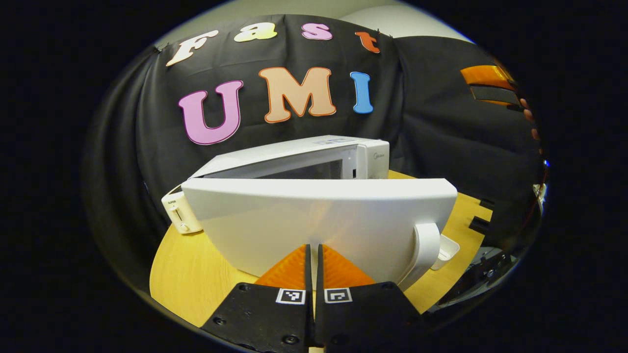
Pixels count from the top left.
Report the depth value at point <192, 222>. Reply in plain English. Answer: It's about 370 millimetres away.
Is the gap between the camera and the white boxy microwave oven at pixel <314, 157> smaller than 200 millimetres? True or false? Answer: False
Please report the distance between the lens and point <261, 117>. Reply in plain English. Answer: Maybe 598 millimetres.
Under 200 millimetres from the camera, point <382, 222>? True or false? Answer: True
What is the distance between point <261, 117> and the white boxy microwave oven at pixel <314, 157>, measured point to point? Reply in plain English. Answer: Close to 466 millimetres.
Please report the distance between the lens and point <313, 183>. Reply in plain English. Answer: Around 132 millimetres.
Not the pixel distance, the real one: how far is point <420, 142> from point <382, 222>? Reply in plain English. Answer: 1021 millimetres
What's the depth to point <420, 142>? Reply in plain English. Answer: Around 837 millimetres.
